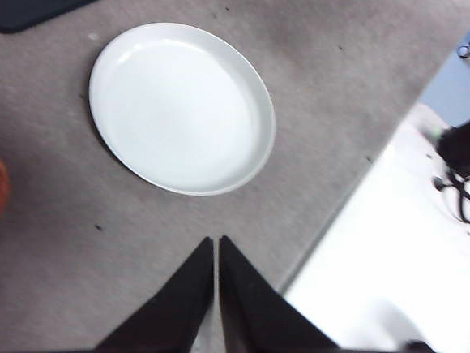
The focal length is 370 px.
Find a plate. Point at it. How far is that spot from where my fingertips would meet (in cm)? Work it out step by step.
Where the fingertips would meet: at (219, 247), depth ≈ 12.3 cm
Plate: at (182, 109), depth ≈ 37.2 cm
Ahead = object depth - fingertip depth = 37.2 - 12.3 = 24.9 cm
Right of the fingertips ≈ -3.6 cm
Down from the fingertips ≈ -7.9 cm
Distance = √(ahead² + right² + down²) = √(24.9² + (-3.6)² + (-7.9)²) = 26.4 cm
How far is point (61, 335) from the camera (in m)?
0.270
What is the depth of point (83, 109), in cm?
33.9
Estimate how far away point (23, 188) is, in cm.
29.6
